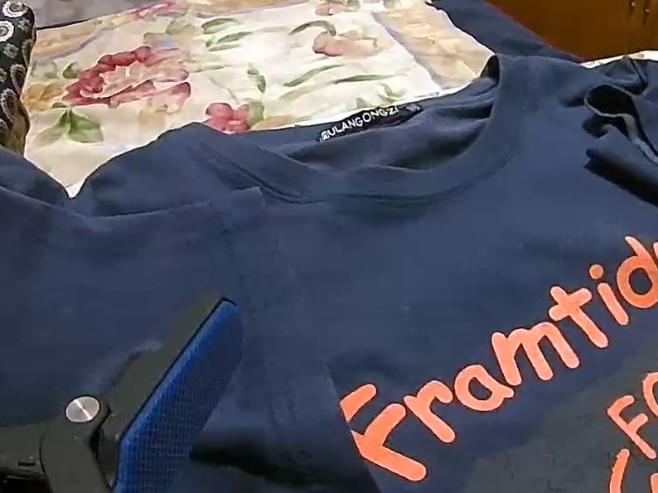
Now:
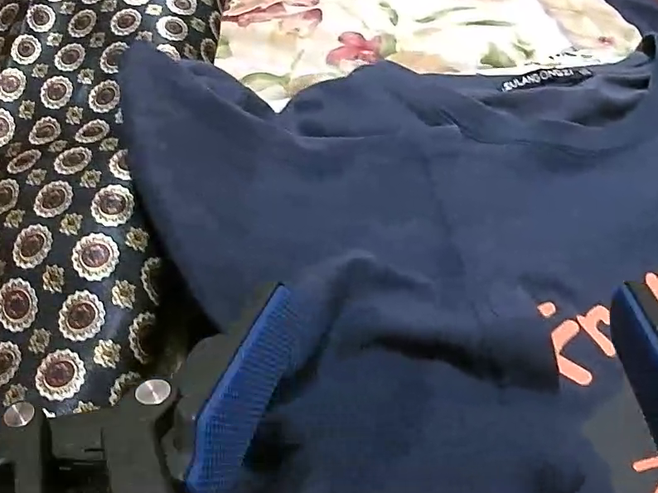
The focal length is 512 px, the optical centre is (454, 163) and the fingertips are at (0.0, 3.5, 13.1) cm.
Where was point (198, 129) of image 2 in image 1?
out of view
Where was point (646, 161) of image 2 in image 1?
[489, 200]
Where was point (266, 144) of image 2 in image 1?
[50, 231]
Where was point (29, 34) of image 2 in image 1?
out of view
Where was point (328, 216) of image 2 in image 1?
[117, 308]
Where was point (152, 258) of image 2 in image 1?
out of view
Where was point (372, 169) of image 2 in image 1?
[170, 248]
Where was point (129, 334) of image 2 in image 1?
out of view
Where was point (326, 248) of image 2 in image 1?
[113, 345]
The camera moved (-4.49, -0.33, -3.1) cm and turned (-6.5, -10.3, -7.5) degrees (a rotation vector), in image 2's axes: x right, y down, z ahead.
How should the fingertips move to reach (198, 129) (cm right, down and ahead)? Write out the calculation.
Same point in image 1: out of view, so can't triangulate
Depth ≈ 17.2 cm
Right of the camera ≈ -9.5 cm
Down from the camera ≈ -1.2 cm
Offset = (right, down, depth) - fingertips = (-9.5, -1.2, 17.2) - (0.0, 3.5, 13.1) = (-9.5, -4.7, 4.1) cm
Is that point where the fingertips would close? no
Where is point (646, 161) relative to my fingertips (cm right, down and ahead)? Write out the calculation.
Same point in image 1: (489, 200)
Lens distortion: too large to triangulate
Depth ≈ 25.5 cm
Right of the camera ≈ 10.1 cm
Down from the camera ≈ -0.1 cm
Offset = (right, down, depth) - fingertips = (10.1, -0.1, 25.5) - (0.0, 3.5, 13.1) = (10.1, -3.6, 12.4) cm
Is that point where the fingertips would close? no
